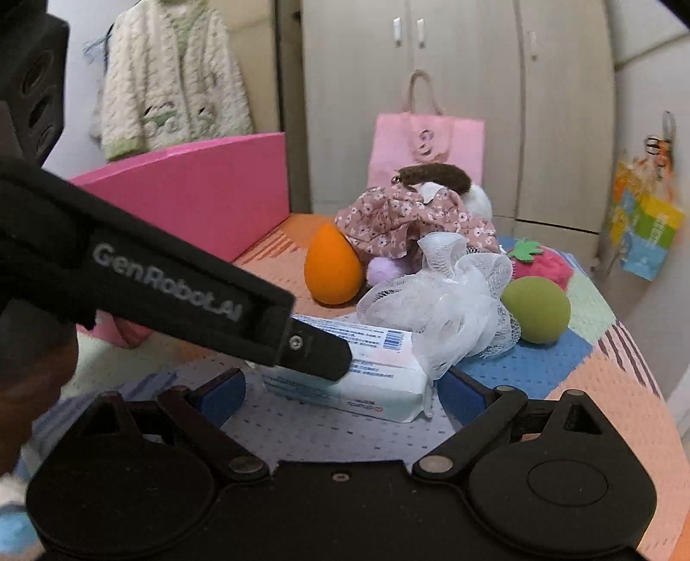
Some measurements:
**Question:** What is the distance between the camera and the green ball at (537, 309)?
**Answer:** Approximately 0.146 m.

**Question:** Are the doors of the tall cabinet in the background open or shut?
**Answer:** The cabinet doors are shut.

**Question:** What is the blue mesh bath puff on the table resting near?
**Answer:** The mesh puff is white, not blue; it's near a green egg-shaped object.

**Question:** Camera distance of point (380, 430)?
**Answer:** Approximately 0.117 m.

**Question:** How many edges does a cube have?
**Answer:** A cube has twelve edges.

**Question:** Is it point (188, 427) or the red strawberry plush at (538, 263) that's farther from the camera?
**Answer:** The red strawberry plush at (538, 263).

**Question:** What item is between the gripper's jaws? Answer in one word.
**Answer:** Box

